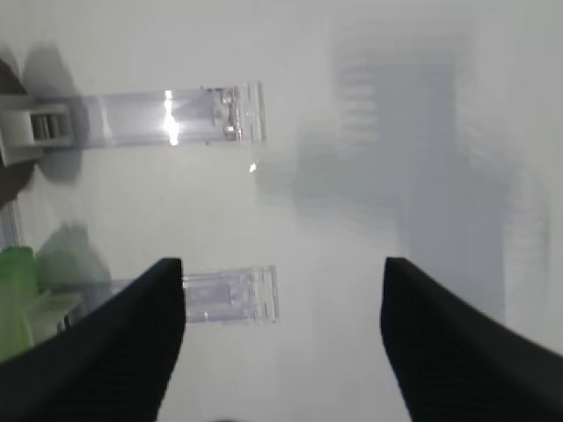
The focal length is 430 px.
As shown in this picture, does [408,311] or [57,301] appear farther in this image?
[57,301]

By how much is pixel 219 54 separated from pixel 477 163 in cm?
17.7

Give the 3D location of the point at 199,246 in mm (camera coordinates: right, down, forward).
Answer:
(-57, 33, 288)

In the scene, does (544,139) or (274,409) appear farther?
(274,409)

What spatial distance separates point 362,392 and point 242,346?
0.092 metres

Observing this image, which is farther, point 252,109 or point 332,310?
point 332,310

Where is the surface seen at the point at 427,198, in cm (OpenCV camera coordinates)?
(9.3, 0.0, 28.1)

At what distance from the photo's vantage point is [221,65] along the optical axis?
26.6 centimetres

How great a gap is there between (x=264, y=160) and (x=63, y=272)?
0.156 meters

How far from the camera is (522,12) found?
26.0 cm

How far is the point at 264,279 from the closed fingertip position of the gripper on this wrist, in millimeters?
173

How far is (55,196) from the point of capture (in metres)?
0.283

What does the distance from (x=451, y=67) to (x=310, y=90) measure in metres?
0.088

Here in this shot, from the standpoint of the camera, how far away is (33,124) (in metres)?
0.237

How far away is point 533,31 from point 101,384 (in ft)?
0.964

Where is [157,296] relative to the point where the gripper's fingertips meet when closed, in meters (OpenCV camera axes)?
(-0.028, -0.002, -0.024)

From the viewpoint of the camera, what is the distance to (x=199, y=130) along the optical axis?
27.3 centimetres

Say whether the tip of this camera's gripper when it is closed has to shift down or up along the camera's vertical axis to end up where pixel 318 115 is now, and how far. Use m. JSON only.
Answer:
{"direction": "up", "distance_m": 0.077}

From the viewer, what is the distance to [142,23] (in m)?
0.261

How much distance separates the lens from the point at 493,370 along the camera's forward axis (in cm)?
6.5

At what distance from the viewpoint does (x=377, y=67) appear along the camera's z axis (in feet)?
0.872

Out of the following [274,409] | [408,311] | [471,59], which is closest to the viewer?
[408,311]

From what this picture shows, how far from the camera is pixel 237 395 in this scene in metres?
0.310

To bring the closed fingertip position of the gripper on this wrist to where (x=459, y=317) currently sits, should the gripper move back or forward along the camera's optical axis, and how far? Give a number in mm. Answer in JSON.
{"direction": "back", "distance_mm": 37}

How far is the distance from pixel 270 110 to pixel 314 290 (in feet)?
0.409

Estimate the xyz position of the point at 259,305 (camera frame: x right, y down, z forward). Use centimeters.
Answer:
(-1.7, 7.4, 29.6)

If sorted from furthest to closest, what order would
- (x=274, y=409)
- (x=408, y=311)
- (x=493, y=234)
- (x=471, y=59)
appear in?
(x=274, y=409) → (x=493, y=234) → (x=471, y=59) → (x=408, y=311)
